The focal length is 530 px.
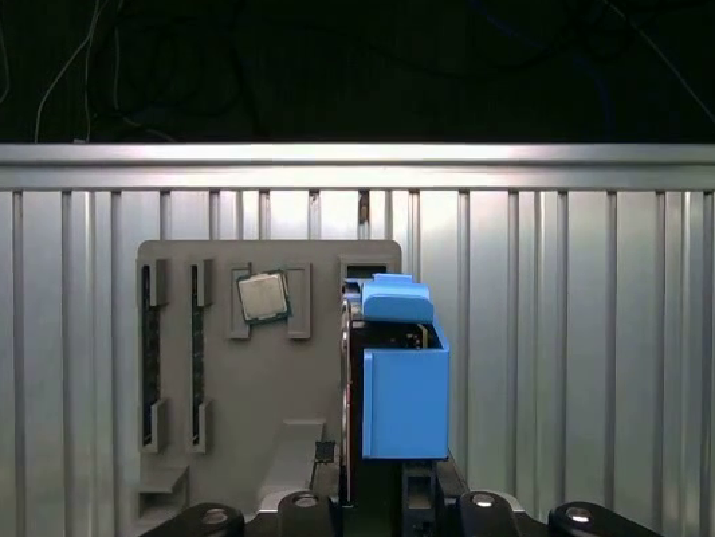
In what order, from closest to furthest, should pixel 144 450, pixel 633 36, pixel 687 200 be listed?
1. pixel 144 450
2. pixel 687 200
3. pixel 633 36

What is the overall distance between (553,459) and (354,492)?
1.184 feet

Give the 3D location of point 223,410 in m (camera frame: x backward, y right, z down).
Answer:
(-0.418, -0.105, 0.111)

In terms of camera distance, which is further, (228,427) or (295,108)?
(295,108)

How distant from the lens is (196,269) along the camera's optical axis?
1.314 feet

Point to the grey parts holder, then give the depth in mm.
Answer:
[266, 427], 419 mm

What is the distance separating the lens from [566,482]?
0.429m

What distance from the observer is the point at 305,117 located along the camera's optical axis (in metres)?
1.232

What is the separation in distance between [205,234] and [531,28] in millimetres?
1093

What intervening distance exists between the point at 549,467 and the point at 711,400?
0.468 feet

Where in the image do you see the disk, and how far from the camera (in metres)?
(401, 379), 0.115 metres

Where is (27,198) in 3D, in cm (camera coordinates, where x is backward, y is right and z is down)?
(-42.0, -26.4, -5.6)

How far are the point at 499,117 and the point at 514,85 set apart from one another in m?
0.082

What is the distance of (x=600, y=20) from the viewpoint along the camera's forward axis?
1.216 m

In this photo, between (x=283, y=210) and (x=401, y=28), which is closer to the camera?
(x=283, y=210)

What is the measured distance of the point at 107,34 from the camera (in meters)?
1.235

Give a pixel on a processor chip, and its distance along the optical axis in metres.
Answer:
[262, 296], 0.403 metres

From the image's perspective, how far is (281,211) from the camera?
0.422 m

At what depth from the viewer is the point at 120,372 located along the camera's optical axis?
426 mm

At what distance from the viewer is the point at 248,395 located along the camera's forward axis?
418 millimetres
